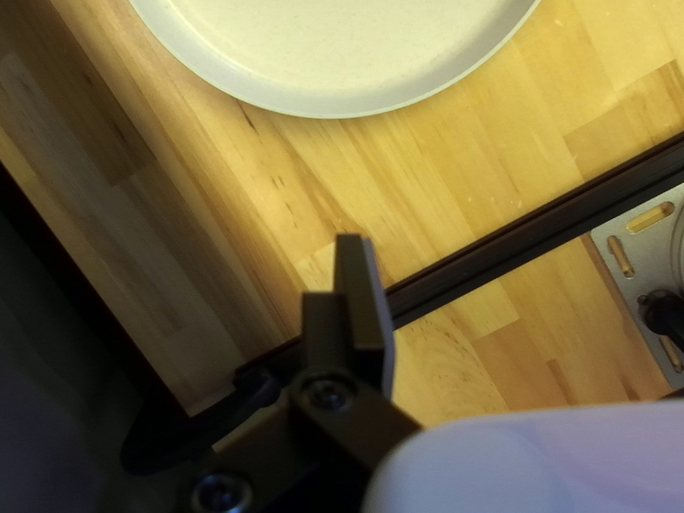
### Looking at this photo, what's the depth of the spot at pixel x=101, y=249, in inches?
17.0in.

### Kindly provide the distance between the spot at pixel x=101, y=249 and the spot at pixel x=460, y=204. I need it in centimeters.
22.4cm.

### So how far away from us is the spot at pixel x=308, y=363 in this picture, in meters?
0.114m.

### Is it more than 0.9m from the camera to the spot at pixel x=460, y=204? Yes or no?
No.

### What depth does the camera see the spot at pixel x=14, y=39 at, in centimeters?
39.1cm.

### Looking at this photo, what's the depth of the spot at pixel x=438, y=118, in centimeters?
41.2cm.

